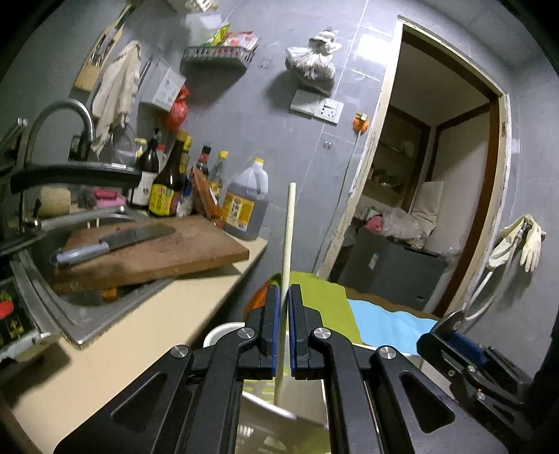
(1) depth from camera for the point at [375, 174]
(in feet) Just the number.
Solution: 6.1
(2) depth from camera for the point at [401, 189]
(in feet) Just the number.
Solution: 6.0
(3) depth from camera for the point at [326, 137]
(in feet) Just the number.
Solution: 2.2
